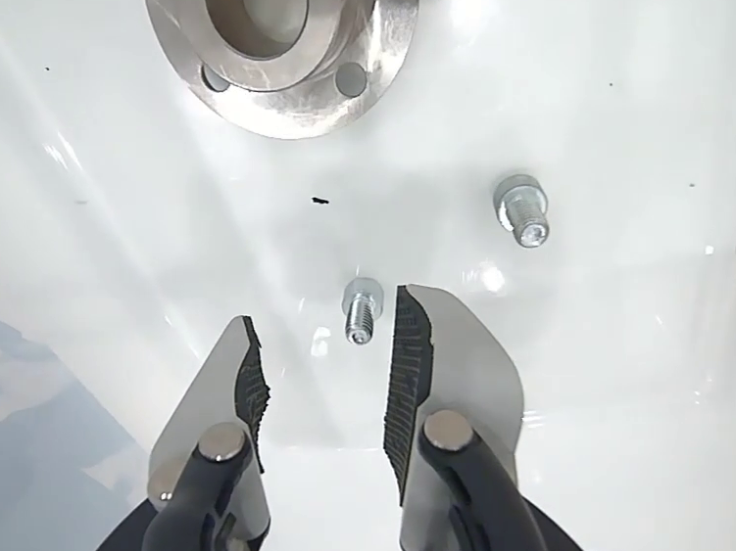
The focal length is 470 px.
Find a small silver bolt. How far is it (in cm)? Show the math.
Position in the image: (519, 200)
Edges: (497, 213), (546, 209)
Span in the image = √((546 - 497)² + (213 - 209)²) = 49 px
True span ≈ 1.2 cm
Depth = focal length · true span / span in the image = 470 · 1.2 / 49 = 11.5 cm
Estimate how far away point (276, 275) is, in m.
0.145
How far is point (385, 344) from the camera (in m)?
0.158
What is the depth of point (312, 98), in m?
0.103
